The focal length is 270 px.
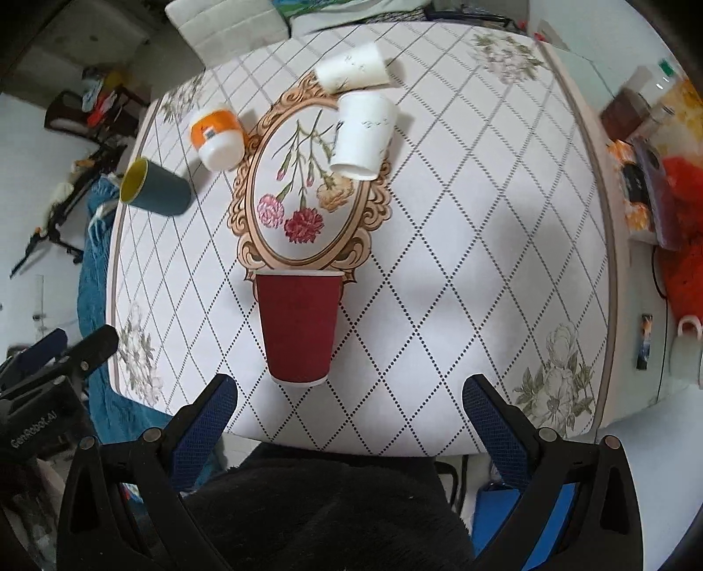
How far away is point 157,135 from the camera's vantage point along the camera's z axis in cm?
37.7

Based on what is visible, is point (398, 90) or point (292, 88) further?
point (292, 88)

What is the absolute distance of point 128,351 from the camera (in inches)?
14.58

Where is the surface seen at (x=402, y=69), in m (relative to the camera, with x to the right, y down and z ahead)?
(0.076, -0.331, 0.281)

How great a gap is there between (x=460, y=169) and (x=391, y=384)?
10.06 inches

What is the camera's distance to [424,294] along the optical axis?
0.276 m

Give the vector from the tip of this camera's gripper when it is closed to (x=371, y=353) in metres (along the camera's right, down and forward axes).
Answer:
(0.022, 0.022, 0.156)

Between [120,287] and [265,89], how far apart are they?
0.438 meters

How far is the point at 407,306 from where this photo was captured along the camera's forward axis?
279 millimetres

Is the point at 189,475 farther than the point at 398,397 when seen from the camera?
No

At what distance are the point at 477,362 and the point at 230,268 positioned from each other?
31.4cm

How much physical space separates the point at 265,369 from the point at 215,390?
0.231m

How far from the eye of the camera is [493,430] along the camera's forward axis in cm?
7.5

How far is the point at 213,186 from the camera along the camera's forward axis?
0.334 meters

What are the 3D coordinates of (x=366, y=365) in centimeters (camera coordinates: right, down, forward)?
(1.8, 7.3, 28.6)

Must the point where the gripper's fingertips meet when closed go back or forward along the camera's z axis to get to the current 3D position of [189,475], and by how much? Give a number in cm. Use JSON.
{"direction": "back", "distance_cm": 6.9}

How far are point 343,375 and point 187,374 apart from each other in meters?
0.238

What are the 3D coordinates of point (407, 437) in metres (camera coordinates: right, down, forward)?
(0.066, 0.158, 0.274)

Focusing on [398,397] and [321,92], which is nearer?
[398,397]

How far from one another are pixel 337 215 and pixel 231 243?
0.145 m

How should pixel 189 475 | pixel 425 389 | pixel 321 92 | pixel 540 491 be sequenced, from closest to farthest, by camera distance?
1. pixel 540 491
2. pixel 189 475
3. pixel 425 389
4. pixel 321 92

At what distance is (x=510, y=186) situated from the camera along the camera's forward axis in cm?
25.6

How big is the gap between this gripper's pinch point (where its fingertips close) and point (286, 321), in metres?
0.106

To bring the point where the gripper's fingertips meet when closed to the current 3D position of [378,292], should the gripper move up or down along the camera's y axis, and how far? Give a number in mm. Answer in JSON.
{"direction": "up", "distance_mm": 42}

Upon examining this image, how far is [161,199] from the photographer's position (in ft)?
0.936

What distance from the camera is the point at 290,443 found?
30.1cm

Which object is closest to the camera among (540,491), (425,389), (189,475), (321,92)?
(540,491)
